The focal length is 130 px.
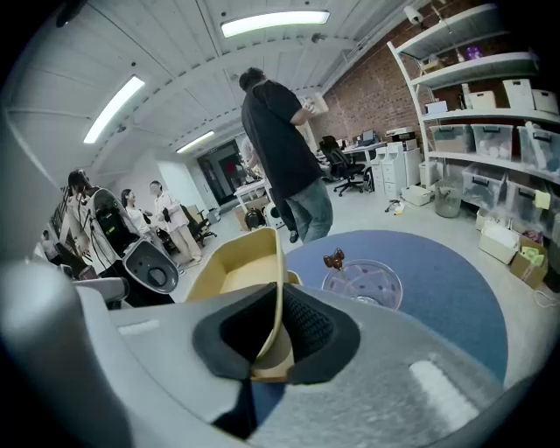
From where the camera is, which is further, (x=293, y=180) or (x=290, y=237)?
(x=290, y=237)

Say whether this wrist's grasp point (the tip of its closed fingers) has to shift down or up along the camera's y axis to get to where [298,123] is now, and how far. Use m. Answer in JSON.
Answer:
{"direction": "up", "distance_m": 0.542}

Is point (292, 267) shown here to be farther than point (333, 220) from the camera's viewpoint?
No

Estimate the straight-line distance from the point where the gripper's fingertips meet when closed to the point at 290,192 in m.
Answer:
0.661

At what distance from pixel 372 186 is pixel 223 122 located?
3.936 m

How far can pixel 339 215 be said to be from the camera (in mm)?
1754

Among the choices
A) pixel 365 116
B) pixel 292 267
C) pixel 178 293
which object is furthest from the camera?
pixel 365 116

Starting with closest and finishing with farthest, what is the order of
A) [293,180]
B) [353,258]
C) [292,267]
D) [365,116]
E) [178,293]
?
[353,258] < [292,267] < [293,180] < [178,293] < [365,116]

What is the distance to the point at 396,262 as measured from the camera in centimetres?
20.3

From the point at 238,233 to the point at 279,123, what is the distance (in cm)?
224.4

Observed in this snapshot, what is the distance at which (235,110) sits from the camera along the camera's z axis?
2935mm

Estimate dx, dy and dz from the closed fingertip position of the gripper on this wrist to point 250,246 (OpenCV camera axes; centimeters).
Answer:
(-3.4, -1.5, 7.9)

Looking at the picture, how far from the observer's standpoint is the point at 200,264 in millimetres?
1932

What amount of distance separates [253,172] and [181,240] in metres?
2.119

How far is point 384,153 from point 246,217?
2372 millimetres

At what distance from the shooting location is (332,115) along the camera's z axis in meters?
3.074

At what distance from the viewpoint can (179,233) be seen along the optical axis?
201.0 centimetres

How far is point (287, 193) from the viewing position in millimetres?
740

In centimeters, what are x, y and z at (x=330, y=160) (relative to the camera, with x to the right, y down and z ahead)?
(95.3, -111.1, 227.2)

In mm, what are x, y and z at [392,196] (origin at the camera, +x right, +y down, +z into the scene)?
(1636, -340, 1564)

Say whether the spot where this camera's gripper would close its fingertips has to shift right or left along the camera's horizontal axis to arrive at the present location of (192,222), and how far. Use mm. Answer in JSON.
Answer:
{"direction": "left", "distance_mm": 1813}

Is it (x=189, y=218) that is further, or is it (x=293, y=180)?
(x=189, y=218)

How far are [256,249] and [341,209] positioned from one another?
1.974 metres

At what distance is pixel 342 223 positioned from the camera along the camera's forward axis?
1579 mm

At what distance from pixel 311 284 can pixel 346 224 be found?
1478 mm

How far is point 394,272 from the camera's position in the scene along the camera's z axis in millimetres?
188

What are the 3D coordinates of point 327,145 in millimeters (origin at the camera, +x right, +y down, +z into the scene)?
(911, -1401, 2233)
